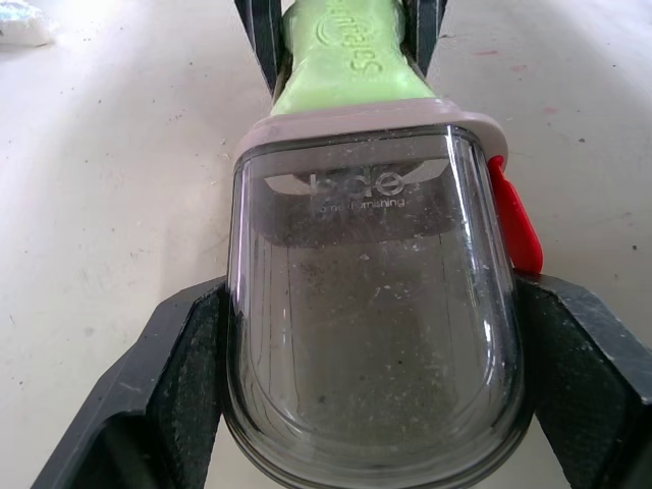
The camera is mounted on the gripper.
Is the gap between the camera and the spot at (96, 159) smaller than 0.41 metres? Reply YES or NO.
YES

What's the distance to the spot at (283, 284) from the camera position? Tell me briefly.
Approximately 0.084 metres.

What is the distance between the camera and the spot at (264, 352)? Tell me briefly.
Maybe 0.078 metres.

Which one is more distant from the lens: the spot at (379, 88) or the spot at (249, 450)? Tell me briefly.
Probably the spot at (379, 88).

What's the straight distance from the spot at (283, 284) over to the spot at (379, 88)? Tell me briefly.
That's roughly 0.061 metres.

